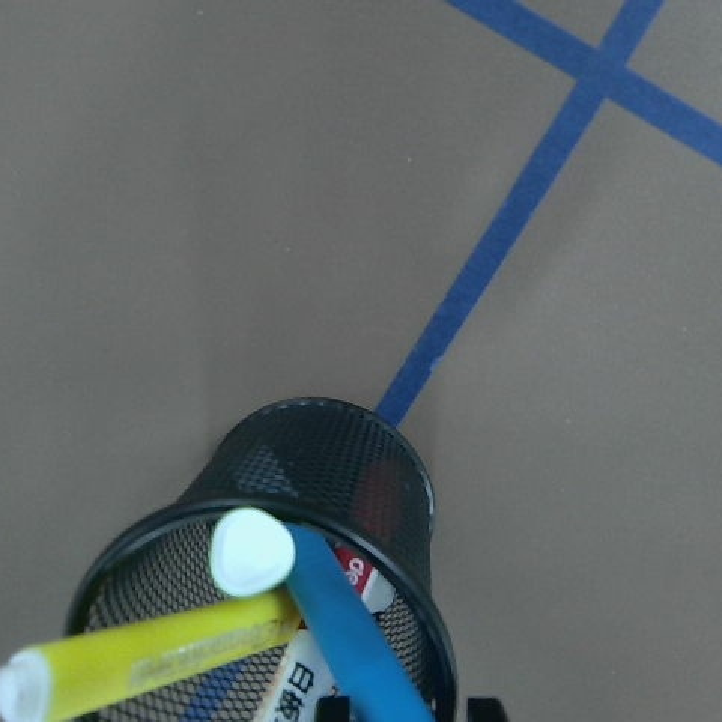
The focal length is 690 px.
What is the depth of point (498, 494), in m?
0.237
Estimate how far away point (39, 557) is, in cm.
26.2
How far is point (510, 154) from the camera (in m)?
0.214
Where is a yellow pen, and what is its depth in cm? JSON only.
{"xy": [68, 677], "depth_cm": 13.8}
